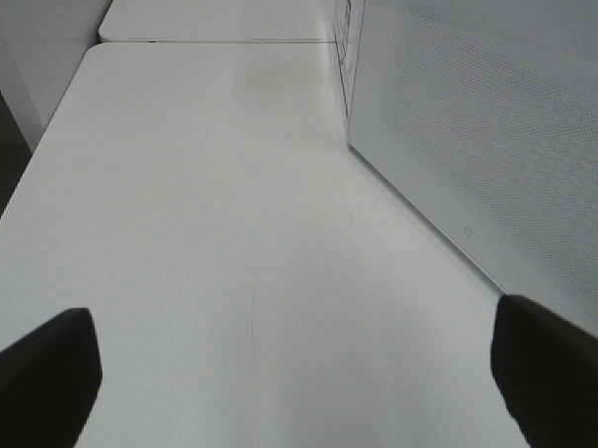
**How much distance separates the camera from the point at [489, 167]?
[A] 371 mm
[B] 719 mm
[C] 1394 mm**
A

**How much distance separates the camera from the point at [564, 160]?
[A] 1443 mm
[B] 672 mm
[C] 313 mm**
C

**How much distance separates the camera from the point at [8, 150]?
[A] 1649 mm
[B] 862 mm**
A

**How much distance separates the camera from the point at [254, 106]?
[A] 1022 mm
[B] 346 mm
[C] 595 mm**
C

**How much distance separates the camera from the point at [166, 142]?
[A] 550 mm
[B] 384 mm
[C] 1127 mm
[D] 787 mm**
A

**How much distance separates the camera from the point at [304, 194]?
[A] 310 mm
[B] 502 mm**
B

